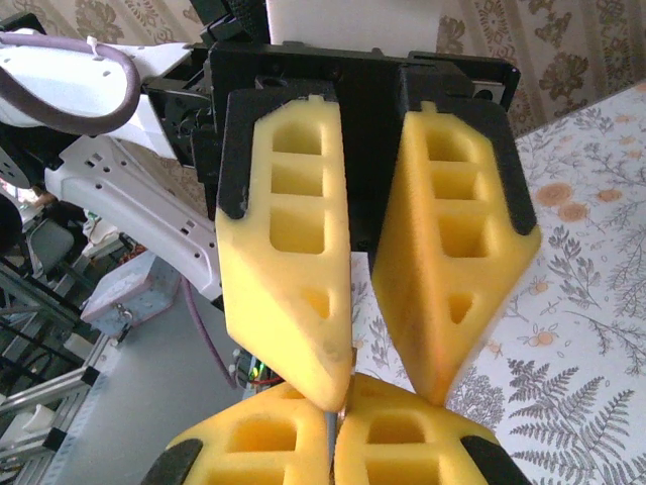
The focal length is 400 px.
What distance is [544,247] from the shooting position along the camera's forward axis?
16.41 inches

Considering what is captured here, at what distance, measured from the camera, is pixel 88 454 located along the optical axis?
0.587 meters

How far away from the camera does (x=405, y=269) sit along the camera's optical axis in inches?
3.50

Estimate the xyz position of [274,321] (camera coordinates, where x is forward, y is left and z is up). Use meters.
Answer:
(0.071, 0.009, -0.014)

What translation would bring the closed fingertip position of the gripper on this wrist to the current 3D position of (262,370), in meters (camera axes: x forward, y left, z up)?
(0.396, 0.080, -0.124)

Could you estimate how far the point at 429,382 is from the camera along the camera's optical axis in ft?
0.233

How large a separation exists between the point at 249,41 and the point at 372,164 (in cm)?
10.7

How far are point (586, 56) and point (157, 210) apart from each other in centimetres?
63.0

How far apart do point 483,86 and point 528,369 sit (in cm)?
29.4

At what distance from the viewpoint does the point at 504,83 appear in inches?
5.00

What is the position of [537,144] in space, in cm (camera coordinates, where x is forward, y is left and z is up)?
(53.9, -29.2, 13.4)

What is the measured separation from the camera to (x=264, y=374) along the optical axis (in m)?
0.486

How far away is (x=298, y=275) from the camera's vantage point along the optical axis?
70mm

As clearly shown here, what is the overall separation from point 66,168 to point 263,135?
34.8cm

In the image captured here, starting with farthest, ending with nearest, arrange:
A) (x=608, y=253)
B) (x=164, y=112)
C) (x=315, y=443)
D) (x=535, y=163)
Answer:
(x=535, y=163), (x=608, y=253), (x=164, y=112), (x=315, y=443)

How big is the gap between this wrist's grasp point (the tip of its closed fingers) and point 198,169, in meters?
0.081

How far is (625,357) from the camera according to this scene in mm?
307

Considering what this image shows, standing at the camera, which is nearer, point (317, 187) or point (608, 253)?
point (317, 187)

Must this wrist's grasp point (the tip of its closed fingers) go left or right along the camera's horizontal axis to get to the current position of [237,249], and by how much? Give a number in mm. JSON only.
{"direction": "left", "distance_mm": 17}

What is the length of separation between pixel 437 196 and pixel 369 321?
1.321 feet

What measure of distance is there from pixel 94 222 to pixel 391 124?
1410 mm

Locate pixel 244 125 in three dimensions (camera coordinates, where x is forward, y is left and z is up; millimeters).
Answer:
(87, 18, 26)

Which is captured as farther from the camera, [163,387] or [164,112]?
[163,387]

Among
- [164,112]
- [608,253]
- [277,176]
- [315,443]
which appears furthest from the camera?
[608,253]

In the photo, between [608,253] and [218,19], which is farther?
[608,253]

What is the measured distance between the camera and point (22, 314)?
128.46 inches

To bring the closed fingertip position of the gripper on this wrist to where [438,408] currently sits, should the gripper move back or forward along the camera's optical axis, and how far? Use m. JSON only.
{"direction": "back", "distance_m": 0.022}
